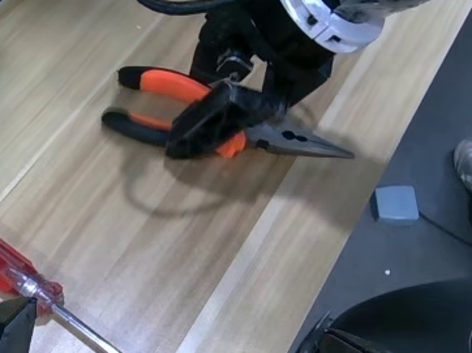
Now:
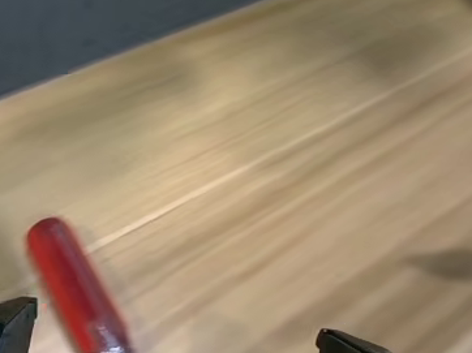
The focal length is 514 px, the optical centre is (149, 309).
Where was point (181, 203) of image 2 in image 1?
[39, 156]
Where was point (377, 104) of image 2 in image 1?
[163, 18]
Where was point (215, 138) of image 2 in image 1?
[47, 95]
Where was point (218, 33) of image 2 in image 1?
[17, 7]
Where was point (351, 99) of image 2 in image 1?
[142, 22]
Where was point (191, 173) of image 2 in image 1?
[38, 130]
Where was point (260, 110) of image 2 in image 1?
[73, 58]
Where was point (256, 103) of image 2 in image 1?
[68, 54]
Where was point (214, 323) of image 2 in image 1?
[97, 234]
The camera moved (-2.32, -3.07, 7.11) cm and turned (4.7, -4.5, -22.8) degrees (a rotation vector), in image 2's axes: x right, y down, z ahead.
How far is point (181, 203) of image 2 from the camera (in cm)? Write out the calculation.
In image 1: (39, 156)
Lens distortion: small
Corrected for the turn = (39, 156) rotated by (-4.7, 4.5, 22.8) degrees = (139, 179)
Shift in x = 139 - 181 = -42 px
Pixels from centre = 139 - 149 = -10 px
Depth = (focal length * move right - pixels from centre * move ahead) / shift = (514 * (-2.32) - (-10) * 7.11) / (-42) = (-1192.48 - (-71.1)) / (-42) = -1121.38 / (-42) = 26.7 cm
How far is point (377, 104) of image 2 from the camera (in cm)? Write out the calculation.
In image 1: (163, 18)
Lens distortion: small
Corrected for the turn = (163, 18) rotated by (-4.7, 4.5, 22.8) degrees = (302, 102)
Shift in x = 302 - 377 = -75 px
Pixels from centre = 302 - 149 = 153 px
Depth = (focal length * move right - pixels from centre * move ahead) / shift = (514 * (-2.32) - 153 * 7.11) / (-75) = (-1192.48 - 1087.83) / (-75) = -2280.31 / (-75) = 30.4 cm
